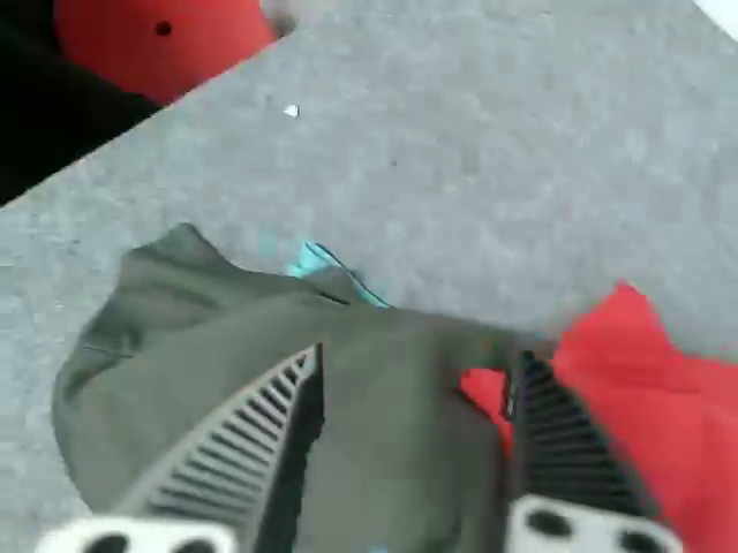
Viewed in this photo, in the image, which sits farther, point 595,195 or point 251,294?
point 595,195

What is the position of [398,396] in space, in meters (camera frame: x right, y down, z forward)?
(0.016, 0.060, 0.262)

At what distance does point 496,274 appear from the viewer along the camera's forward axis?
297 mm

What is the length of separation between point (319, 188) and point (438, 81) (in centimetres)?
10.5

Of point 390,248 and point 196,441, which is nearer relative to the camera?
point 196,441

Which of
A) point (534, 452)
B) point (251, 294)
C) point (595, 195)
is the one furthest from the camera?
point (595, 195)

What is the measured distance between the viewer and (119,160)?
309 mm

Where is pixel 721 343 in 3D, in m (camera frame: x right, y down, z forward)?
(0.198, 0.037, 0.291)

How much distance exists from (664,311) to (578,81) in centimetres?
15.3

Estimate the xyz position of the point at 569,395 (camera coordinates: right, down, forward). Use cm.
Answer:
(4.1, 2.4, 10.7)

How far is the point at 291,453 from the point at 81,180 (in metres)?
0.272

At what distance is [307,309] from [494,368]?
10.3cm

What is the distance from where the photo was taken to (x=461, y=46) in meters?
0.338

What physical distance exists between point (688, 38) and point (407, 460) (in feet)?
1.079

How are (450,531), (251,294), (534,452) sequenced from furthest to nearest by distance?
(251,294) → (450,531) → (534,452)

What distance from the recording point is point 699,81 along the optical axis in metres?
0.337

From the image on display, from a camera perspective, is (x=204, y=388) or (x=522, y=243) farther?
(x=522, y=243)

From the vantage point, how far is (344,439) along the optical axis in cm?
25.9

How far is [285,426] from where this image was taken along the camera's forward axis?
100 mm

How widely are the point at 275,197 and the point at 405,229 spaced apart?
7.9 centimetres

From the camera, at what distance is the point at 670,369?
27.3cm

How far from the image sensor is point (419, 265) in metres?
0.297

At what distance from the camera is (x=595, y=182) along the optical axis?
12.39 inches
